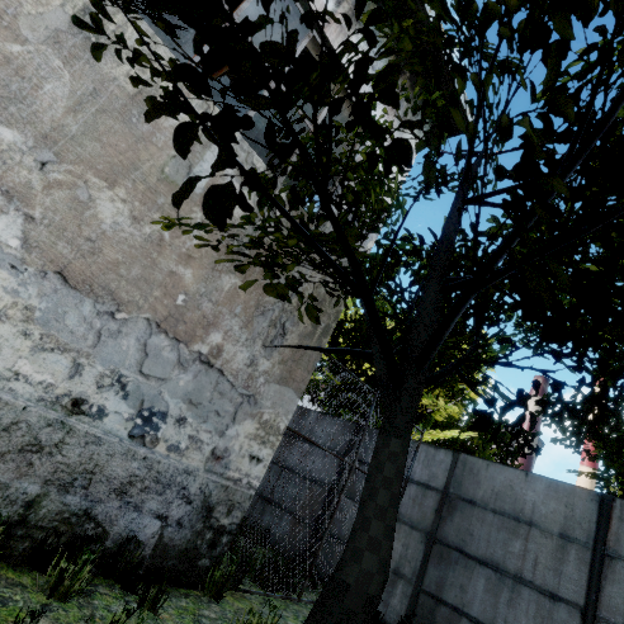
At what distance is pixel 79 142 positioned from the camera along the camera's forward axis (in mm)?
4369

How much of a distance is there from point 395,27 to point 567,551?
8.40 m

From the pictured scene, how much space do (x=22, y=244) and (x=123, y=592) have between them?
3764 millimetres

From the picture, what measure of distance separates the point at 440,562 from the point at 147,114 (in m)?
8.99

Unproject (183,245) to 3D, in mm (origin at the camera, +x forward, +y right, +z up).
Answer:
(5167, -1568, 818)

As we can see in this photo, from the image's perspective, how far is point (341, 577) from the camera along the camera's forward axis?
8.41 feet

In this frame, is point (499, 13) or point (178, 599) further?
point (178, 599)

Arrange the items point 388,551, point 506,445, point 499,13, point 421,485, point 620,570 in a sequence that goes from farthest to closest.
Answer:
point 506,445, point 421,485, point 620,570, point 388,551, point 499,13

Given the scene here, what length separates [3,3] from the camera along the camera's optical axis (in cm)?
393

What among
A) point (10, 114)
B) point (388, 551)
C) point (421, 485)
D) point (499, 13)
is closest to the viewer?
point (499, 13)

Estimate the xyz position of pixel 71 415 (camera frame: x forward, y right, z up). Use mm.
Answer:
(4416, -2475, -1079)

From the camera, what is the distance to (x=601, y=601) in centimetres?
614

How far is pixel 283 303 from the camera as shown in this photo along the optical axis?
20.7 feet

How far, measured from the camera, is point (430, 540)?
8264mm

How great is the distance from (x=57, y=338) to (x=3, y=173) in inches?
62.8

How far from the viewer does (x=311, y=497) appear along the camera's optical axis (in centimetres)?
1071

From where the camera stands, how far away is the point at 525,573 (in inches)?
274

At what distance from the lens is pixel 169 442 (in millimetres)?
5144

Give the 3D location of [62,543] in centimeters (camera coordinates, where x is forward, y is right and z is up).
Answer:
(441, -257, -241)

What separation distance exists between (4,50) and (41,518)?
176 inches

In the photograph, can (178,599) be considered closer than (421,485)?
Yes

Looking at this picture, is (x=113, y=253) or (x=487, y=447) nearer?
(x=113, y=253)

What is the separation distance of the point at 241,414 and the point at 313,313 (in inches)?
76.1
